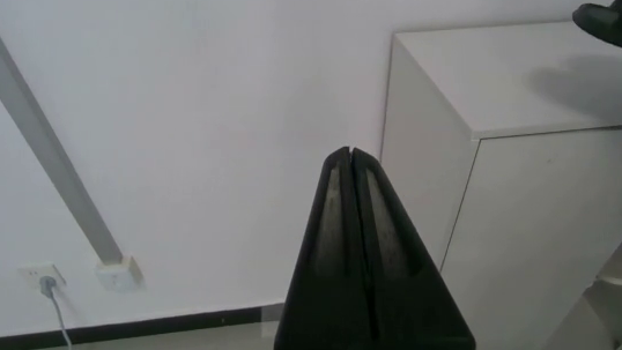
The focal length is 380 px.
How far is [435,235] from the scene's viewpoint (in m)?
0.423

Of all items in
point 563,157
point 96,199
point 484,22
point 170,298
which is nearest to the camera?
point 563,157

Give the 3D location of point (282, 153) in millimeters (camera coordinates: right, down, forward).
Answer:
(-46, -36, 625)

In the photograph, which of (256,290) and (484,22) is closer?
(484,22)

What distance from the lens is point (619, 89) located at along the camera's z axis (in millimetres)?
357

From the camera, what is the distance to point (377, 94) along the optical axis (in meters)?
0.574

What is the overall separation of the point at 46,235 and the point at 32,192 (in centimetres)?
10.5

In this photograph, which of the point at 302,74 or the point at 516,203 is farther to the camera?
the point at 302,74

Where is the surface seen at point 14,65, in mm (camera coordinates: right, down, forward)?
(-382, -142, 497)

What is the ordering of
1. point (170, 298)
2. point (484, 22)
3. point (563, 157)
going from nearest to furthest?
point (563, 157) < point (484, 22) < point (170, 298)

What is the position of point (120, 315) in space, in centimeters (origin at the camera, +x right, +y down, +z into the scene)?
(-43.2, 32.1, 86.7)

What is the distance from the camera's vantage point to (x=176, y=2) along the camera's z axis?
1.542ft

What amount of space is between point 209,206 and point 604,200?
1.870ft

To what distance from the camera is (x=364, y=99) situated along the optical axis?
0.579 meters

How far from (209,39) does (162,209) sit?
322mm

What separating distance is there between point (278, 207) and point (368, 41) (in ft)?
1.096

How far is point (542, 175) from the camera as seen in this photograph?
34.4cm

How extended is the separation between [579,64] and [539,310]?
1.118 ft

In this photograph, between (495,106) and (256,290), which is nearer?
(495,106)

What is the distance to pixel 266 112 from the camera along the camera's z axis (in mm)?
576

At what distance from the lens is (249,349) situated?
35.03 inches

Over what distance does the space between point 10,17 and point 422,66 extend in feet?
1.613

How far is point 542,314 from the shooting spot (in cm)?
54.6
